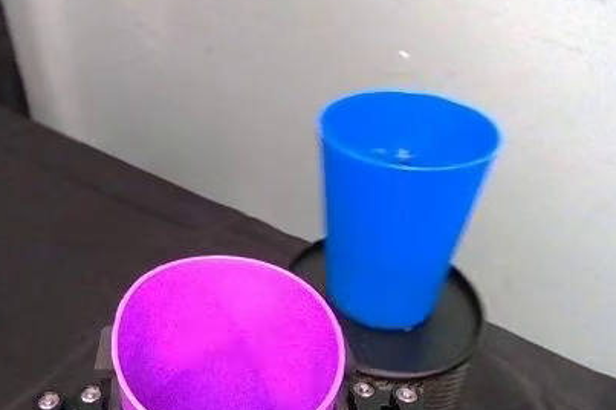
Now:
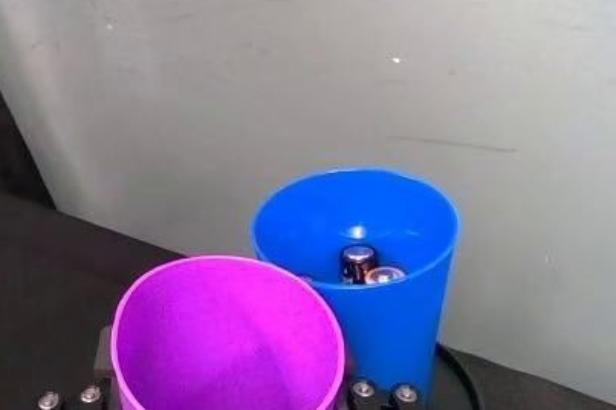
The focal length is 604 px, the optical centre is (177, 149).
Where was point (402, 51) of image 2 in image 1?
[412, 46]
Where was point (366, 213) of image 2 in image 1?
[419, 132]
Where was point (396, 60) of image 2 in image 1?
[405, 54]
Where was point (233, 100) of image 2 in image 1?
[238, 69]
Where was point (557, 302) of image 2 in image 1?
[502, 303]
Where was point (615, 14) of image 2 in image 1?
[612, 44]
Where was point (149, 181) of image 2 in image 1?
[134, 137]
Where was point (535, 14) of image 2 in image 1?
[541, 32]
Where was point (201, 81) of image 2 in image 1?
[210, 46]
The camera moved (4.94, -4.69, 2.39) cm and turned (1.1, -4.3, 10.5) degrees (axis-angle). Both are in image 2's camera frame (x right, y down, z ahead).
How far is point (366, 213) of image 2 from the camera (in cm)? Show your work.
In image 1: (419, 132)
Lens distortion: small
Without the rotation = (419, 132) rotated by (-1.1, 4.3, -10.5) degrees = (466, 94)
Parallax in y = 94 - 213 = -119 px
Pixels from centre = 94 - 149 = -55 px
Depth = (focal length * move down - pixels from centre * move ahead) / parallax = (604 * (-4.69) - (-55) * 2.39) / (-119) = (-2832.76 - (-131.45)) / (-119) = -2701.31 / (-119) = 22.7 cm
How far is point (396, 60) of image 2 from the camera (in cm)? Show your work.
In image 1: (405, 54)
Lens distortion: small
Without the rotation = (405, 54) rotated by (-1.1, 4.3, -10.5) degrees = (436, 18)
Parallax in y = 18 - 60 = -42 px
Pixels from centre = 18 - 149 = -131 px
Depth = (focal length * move down - pixels from centre * move ahead) / parallax = (604 * (-4.69) - (-131) * 2.39) / (-42) = (-2832.76 - (-313.09)) / (-42) = -2519.67 / (-42) = 60.0 cm
